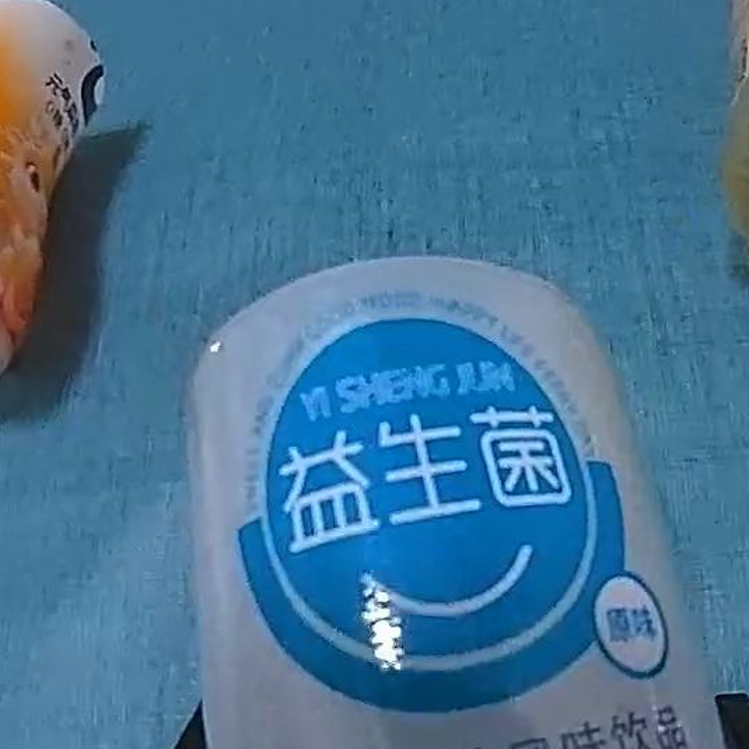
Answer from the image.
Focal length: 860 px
- Quick check: the blue label at pixel column 433, row 546 wider than 2 inches?
- No
- The blue label at pixel column 433, row 546 — depth? Write numbers in words.
- Three inches
